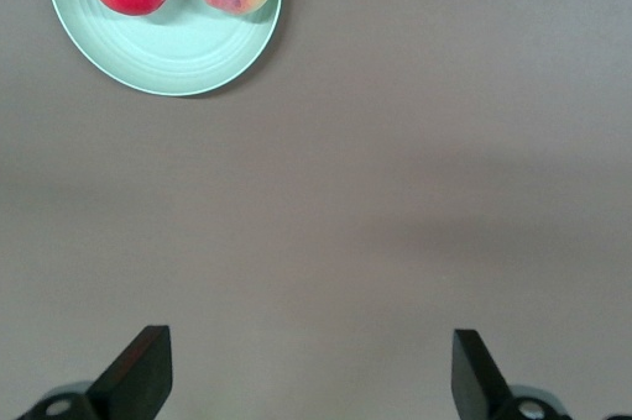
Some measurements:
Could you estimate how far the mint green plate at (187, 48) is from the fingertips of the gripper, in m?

0.410 meters away.

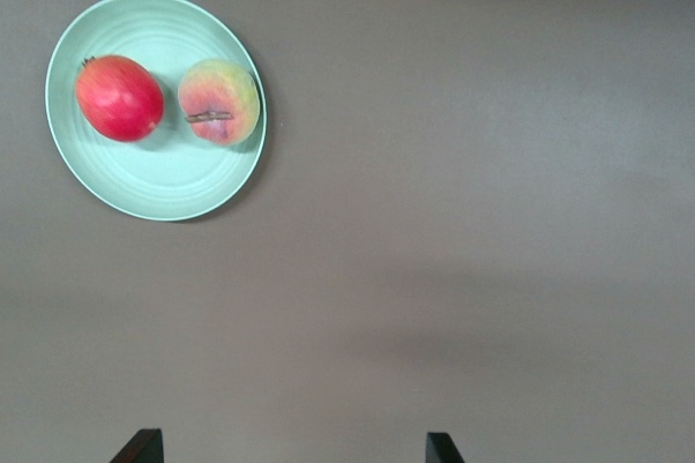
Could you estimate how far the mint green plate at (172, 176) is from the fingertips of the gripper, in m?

0.410 meters away.

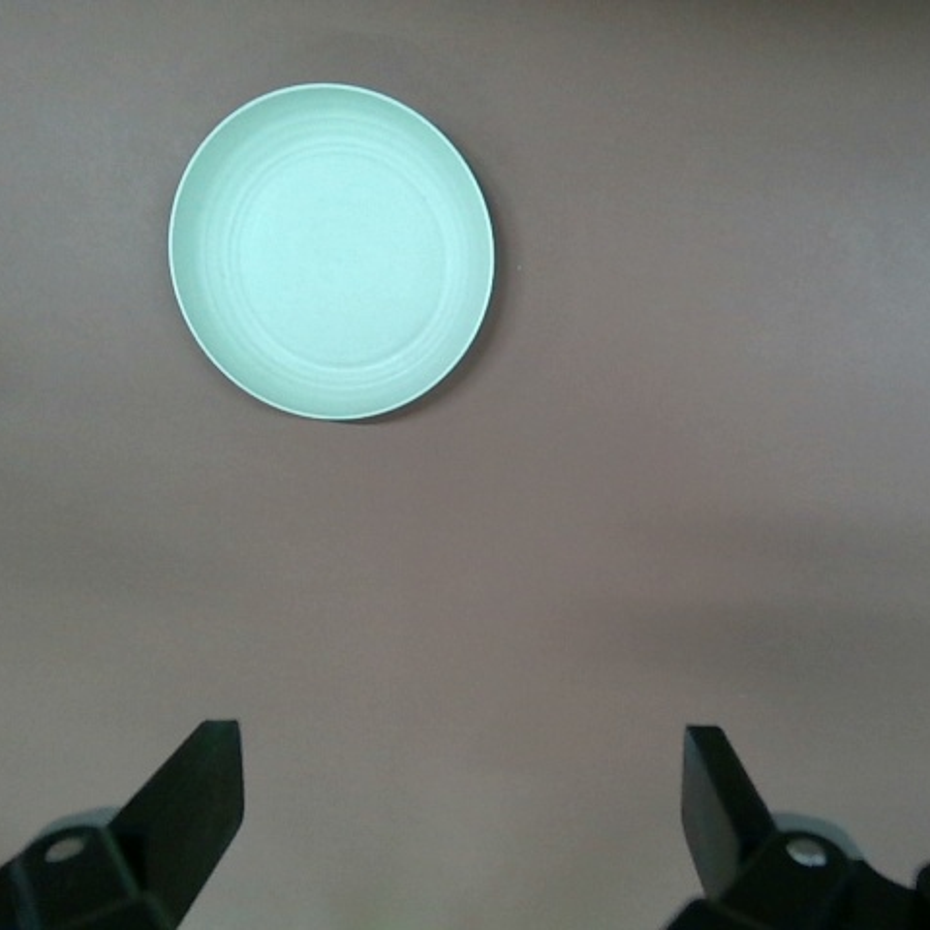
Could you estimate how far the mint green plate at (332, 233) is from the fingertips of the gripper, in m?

0.445 meters away.

